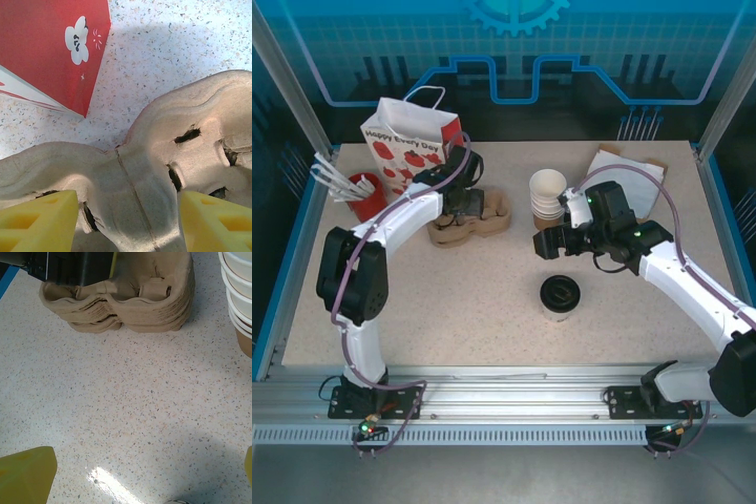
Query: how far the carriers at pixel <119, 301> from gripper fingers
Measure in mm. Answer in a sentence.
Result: The gap from the gripper tips to the carriers at pixel <119, 301> is around 212 mm.
